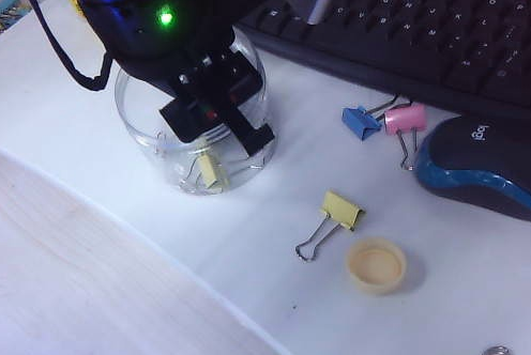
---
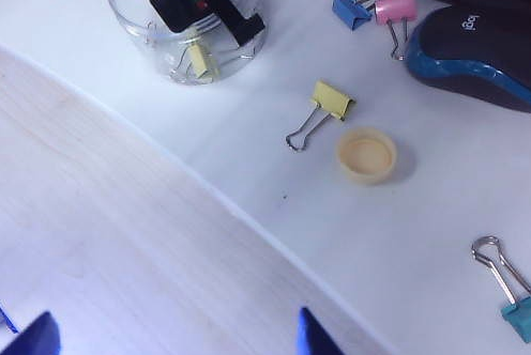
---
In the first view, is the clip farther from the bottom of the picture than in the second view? no
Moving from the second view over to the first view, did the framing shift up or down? up
